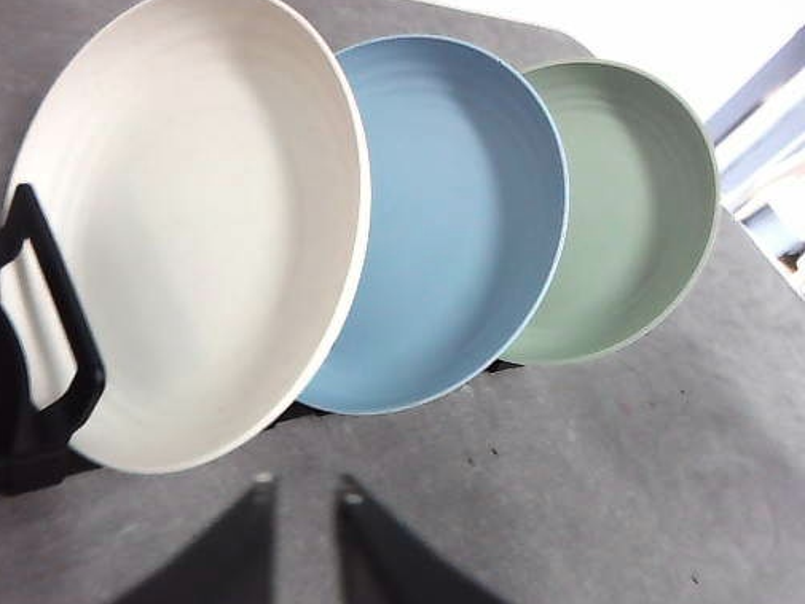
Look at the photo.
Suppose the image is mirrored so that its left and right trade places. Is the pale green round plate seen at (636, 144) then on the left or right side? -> left
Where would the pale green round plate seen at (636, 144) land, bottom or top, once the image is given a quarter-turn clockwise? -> bottom
